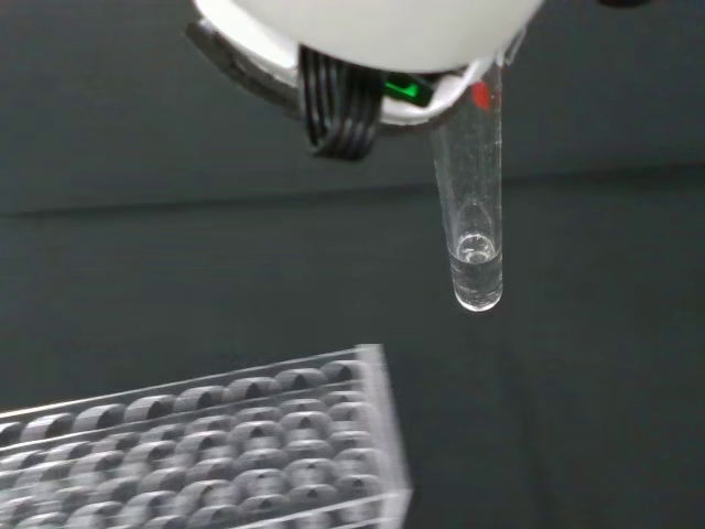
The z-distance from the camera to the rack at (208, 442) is 39.5cm.
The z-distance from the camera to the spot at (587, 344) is 44.9cm.
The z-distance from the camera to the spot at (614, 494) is 38.9cm.
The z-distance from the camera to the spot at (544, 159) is 55.5cm.
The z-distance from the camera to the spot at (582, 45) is 65.0cm.
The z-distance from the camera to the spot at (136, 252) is 48.7cm.
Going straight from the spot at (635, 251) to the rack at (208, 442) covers 32.9cm.
